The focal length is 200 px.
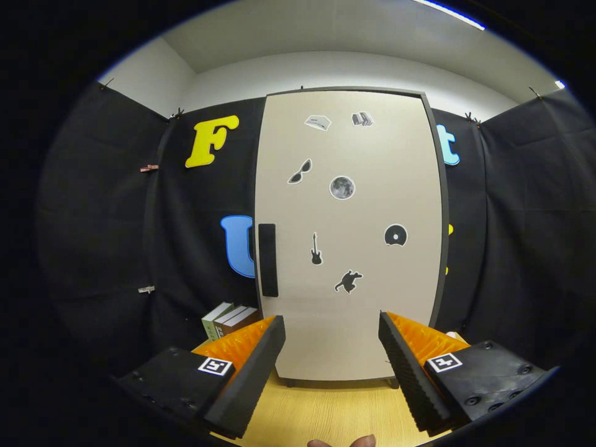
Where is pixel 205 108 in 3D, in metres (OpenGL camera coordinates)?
(-0.544, 0.716, -0.865)

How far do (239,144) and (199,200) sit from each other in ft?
1.075

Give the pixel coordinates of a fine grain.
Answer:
(333, 413)

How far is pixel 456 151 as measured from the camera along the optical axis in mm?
955

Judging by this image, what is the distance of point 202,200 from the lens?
2.678ft

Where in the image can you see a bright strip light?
(454, 14)

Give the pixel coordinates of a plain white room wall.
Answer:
[351,71]

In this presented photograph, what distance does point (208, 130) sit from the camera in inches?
32.83

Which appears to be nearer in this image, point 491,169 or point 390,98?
point 390,98

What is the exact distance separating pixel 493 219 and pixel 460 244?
1.075 feet

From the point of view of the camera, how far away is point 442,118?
0.984 meters

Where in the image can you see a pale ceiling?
(314, 31)

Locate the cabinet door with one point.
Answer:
(351, 248)

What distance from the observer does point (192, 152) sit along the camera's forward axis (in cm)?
84.1

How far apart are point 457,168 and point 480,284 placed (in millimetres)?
907

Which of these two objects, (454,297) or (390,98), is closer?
(390,98)

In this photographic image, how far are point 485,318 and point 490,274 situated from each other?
0.360m

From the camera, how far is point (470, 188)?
0.939 meters

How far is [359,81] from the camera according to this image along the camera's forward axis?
0.998m

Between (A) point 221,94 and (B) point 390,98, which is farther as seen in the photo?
(A) point 221,94

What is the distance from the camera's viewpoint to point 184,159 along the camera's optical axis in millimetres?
852

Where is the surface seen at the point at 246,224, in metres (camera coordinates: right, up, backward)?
(-0.189, -0.003, -0.725)
